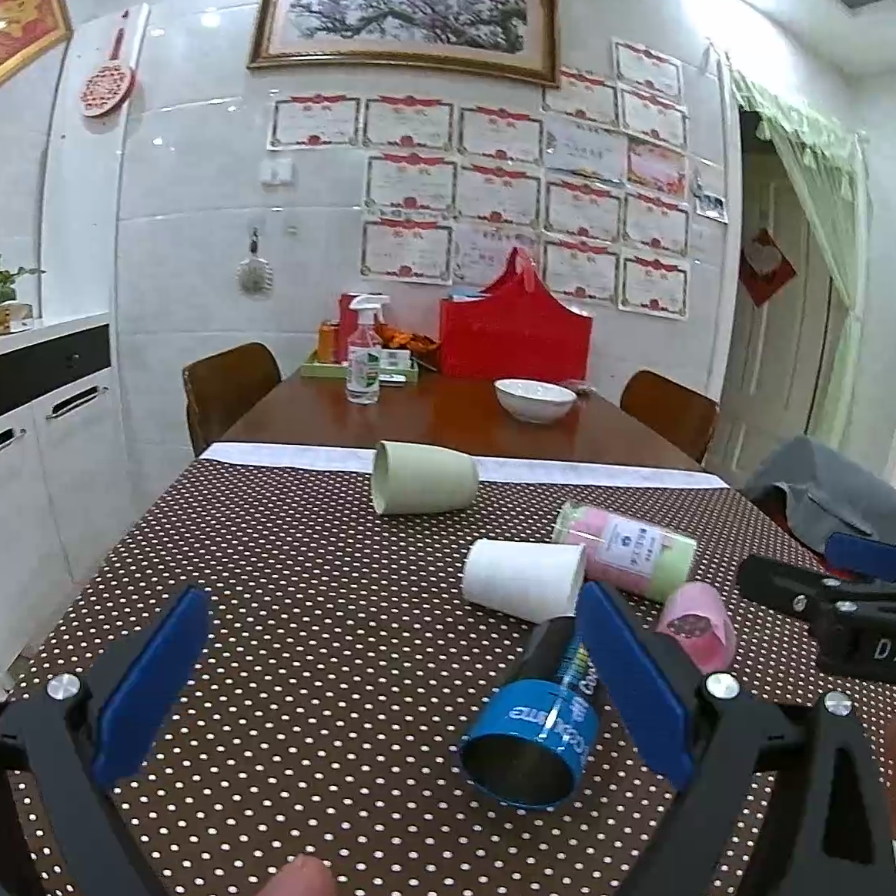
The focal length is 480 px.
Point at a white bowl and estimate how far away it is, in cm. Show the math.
Location: (529, 400)
Edges: (497, 396), (571, 407)
Size in the image = √((571 − 497)² + (407 − 396)²) = 75 px
Real size ≈ 14.8 cm
Depth = focal length × real size / size in the image = 480 × 14.8 / 75 = 94.7 cm
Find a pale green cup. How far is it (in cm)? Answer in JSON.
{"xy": [413, 476], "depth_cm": 48.8}
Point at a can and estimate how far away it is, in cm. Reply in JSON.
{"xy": [533, 737], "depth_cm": 18.6}
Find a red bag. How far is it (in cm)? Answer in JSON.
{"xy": [516, 330], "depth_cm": 119.6}
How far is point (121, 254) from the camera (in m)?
1.300
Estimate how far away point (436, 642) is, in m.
0.336
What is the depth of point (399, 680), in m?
0.299
